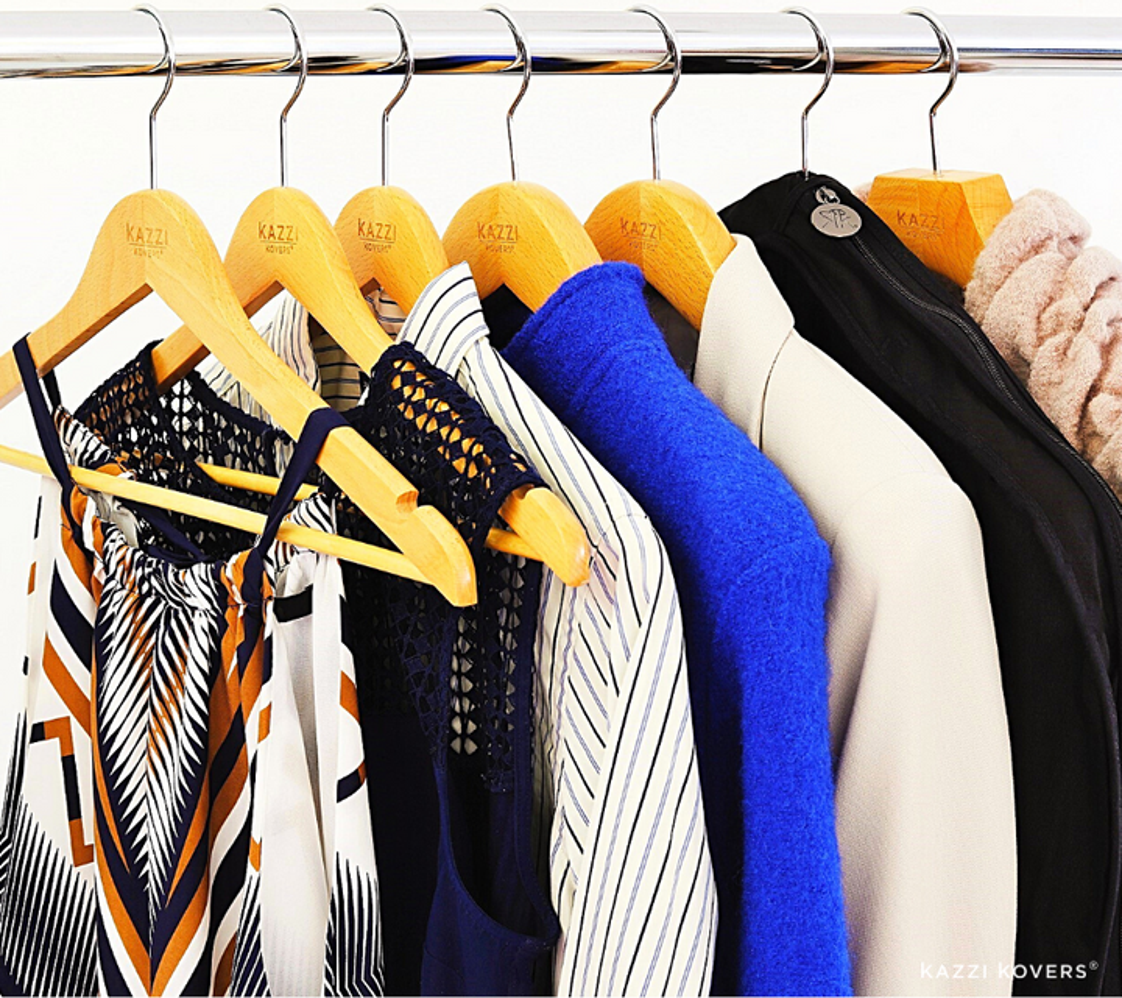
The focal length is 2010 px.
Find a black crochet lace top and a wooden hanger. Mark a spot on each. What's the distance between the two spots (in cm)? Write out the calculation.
Black crochet lace top: pixel (384, 605), depth ≈ 101.0 cm
Wooden hanger: pixel (391, 220), depth ≈ 105.2 cm
Offset in the image plane ≈ 19.9 cm
Depth offset = 105.2 − 101.0 = 4.2 cm
Total distance = √(offset in the image plane² + depth offset²) = √(19.9² + 4.2²) = 20.3 cm
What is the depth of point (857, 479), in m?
0.935
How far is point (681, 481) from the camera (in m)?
0.915
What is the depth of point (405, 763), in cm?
102.2
